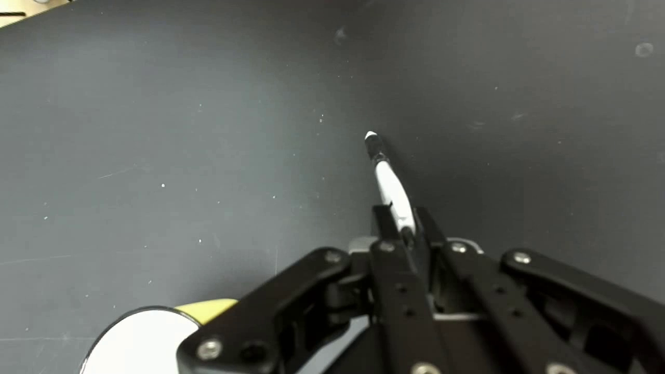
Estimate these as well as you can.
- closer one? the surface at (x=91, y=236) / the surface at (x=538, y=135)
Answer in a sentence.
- The surface at (x=538, y=135) is the nearer one.
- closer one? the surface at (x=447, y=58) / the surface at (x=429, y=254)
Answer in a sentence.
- The surface at (x=429, y=254) is the nearer one.
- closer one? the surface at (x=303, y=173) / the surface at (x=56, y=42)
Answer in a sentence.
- The surface at (x=303, y=173) is the nearer one.
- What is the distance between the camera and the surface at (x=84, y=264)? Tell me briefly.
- Somewhere near 32.5 centimetres.
